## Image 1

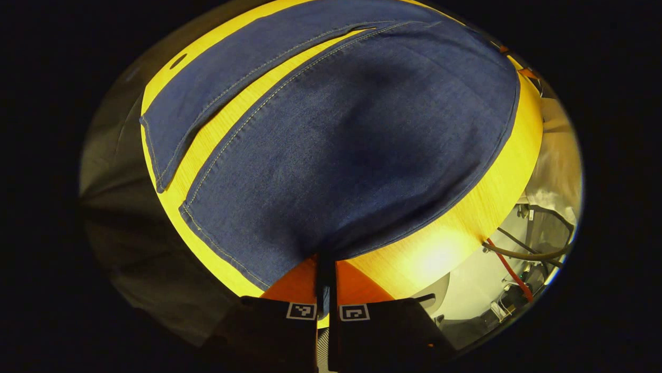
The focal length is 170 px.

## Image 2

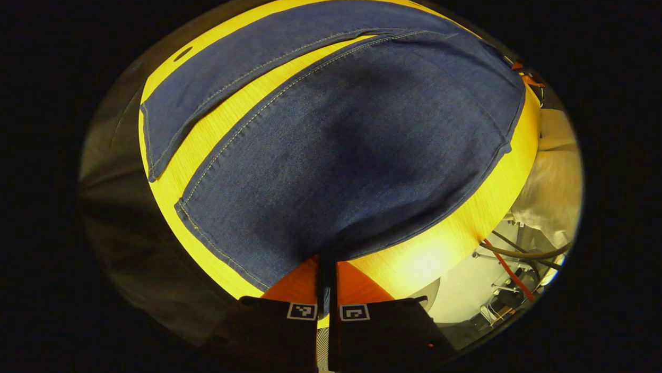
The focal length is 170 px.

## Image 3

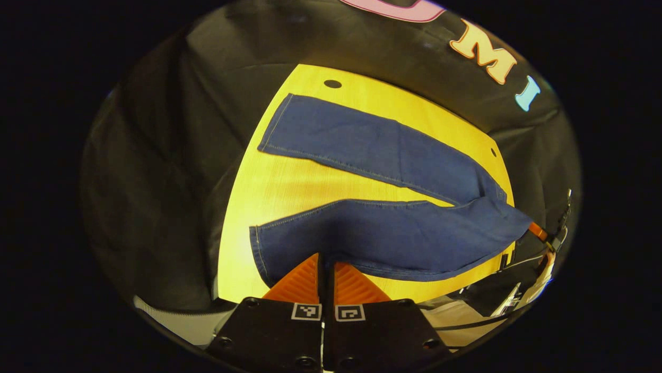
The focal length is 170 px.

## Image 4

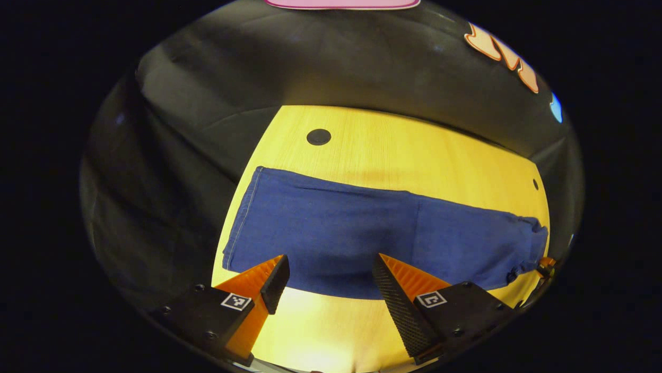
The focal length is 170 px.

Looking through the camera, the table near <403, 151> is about 30.1 centimetres away.
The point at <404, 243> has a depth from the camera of 22.0 centimetres.
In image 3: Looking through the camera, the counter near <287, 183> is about 26.7 centimetres away.
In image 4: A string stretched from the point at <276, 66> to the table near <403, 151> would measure 32.9 centimetres.
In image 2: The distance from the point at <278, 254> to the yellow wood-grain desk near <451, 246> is 18.0 centimetres.
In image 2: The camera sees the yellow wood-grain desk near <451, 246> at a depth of 13.6 centimetres.
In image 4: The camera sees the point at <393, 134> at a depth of 32.3 centimetres.
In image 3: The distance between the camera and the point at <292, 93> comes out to 34.8 centimetres.
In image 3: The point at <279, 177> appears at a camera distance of 26.7 centimetres.
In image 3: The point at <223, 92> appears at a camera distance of 43.2 centimetres.
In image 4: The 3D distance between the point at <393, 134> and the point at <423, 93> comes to 12.6 centimetres.
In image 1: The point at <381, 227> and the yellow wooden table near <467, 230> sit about 10.3 centimetres from each other.
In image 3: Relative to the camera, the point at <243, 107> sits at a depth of 54.3 centimetres.
